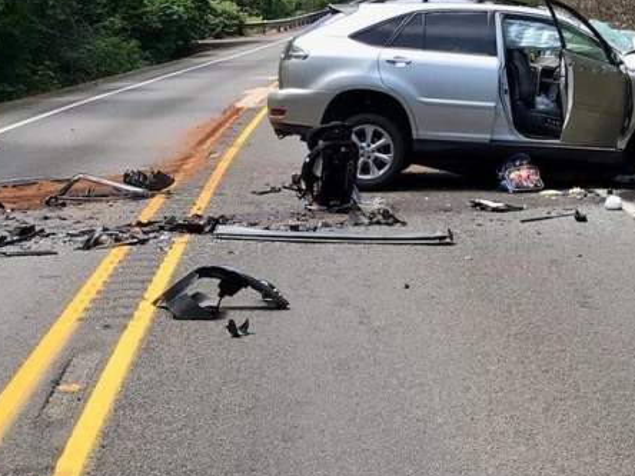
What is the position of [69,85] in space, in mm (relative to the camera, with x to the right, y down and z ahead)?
(-7556, -4661, 35968)

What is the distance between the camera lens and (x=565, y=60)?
36.5 feet

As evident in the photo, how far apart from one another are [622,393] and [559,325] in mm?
1294

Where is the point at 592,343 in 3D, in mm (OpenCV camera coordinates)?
(1537, 591, 6591)

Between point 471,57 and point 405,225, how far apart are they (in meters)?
2.26

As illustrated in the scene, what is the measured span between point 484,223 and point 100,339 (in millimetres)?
4480

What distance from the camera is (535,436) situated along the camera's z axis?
5165 mm

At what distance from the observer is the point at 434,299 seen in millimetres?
7633

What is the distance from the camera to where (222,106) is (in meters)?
22.7

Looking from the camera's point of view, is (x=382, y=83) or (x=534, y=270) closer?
(x=534, y=270)

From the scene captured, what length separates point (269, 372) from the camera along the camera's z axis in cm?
607

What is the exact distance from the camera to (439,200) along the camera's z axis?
1126cm

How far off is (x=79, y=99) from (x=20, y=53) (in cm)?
774

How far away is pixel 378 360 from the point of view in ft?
20.6

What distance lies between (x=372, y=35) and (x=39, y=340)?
6.08 m

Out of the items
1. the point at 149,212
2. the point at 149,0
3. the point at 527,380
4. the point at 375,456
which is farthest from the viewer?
the point at 149,0

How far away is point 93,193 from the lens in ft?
38.7

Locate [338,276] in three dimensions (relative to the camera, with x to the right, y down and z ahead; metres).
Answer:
(0.15, 0.27, 8.30)

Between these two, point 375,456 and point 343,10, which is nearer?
point 375,456

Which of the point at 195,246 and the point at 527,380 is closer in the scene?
the point at 527,380

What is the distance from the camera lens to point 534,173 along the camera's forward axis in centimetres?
1164

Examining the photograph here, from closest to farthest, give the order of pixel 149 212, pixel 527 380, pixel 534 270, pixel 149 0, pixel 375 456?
1. pixel 375 456
2. pixel 527 380
3. pixel 534 270
4. pixel 149 212
5. pixel 149 0

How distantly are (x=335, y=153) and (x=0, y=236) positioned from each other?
2.95 metres
